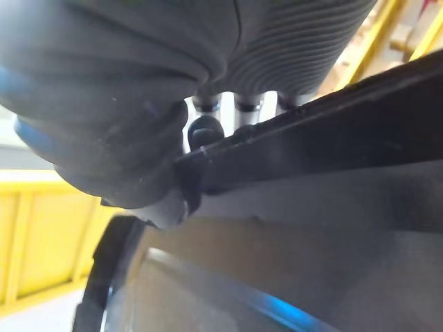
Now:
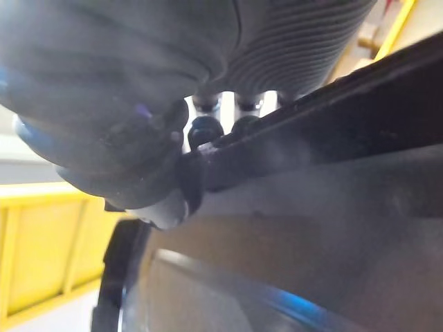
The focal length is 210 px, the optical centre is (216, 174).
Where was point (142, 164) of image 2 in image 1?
on the gripper
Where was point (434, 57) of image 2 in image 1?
on the gripper
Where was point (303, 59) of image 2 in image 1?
on the gripper
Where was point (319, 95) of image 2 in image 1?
on the gripper
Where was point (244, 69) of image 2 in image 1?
on the gripper
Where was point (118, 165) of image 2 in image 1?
on the gripper
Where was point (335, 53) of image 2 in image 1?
on the gripper
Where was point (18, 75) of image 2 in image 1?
on the gripper
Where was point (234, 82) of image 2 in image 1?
on the gripper
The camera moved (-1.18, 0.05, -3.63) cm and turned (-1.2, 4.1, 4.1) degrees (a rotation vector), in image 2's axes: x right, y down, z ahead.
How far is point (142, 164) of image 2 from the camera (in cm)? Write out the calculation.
Match in image 1: it moves with the camera, so can't triangulate
Depth by eye ≈ 5.9 cm
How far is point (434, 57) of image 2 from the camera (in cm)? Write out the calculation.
Match in image 1: it moves with the camera, so can't triangulate
Depth by eye ≈ 4.0 cm
